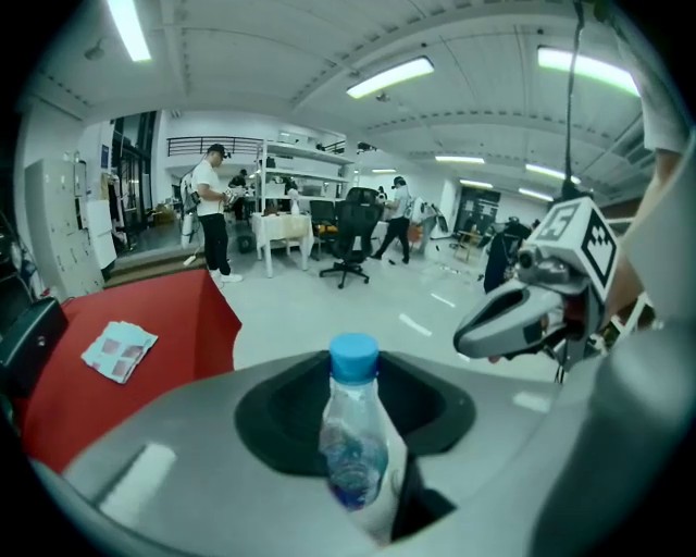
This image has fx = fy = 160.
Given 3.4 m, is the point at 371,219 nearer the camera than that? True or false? True.
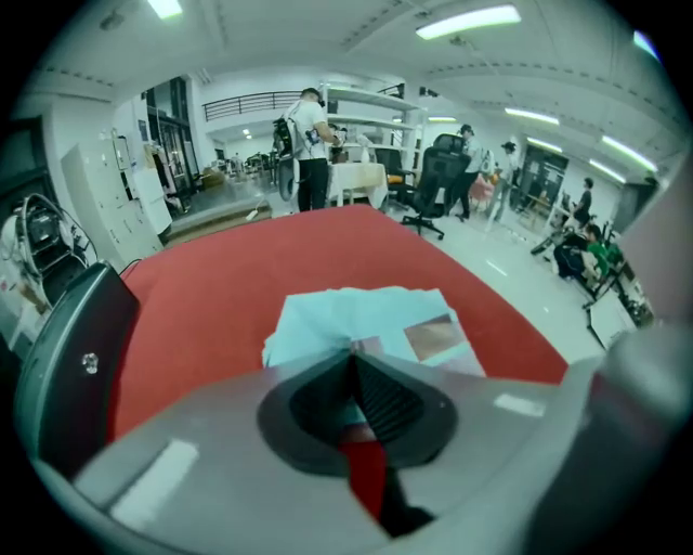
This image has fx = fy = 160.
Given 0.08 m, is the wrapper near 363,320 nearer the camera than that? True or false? False.
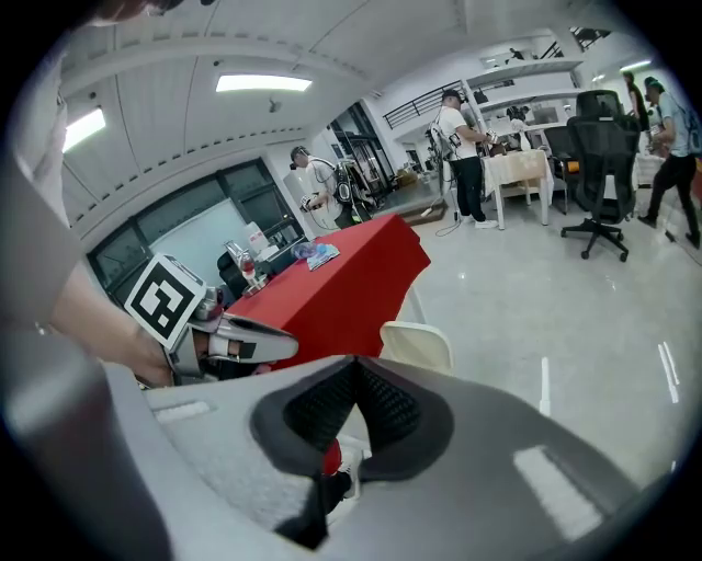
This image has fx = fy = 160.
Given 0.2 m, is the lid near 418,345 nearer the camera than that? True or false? False.
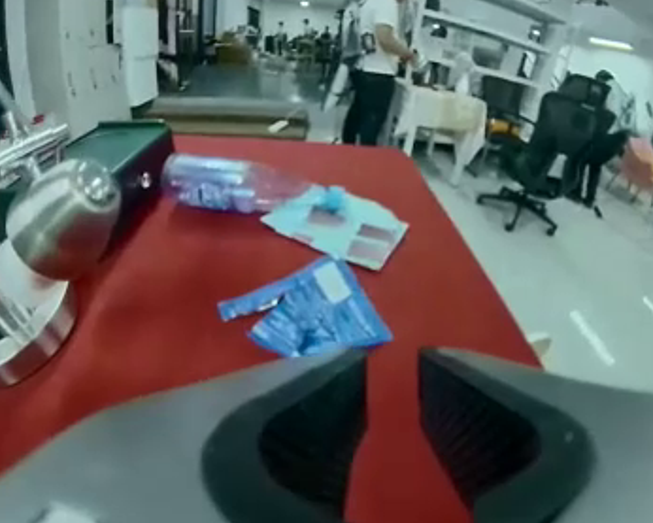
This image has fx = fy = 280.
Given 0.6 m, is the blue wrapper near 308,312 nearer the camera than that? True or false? True.
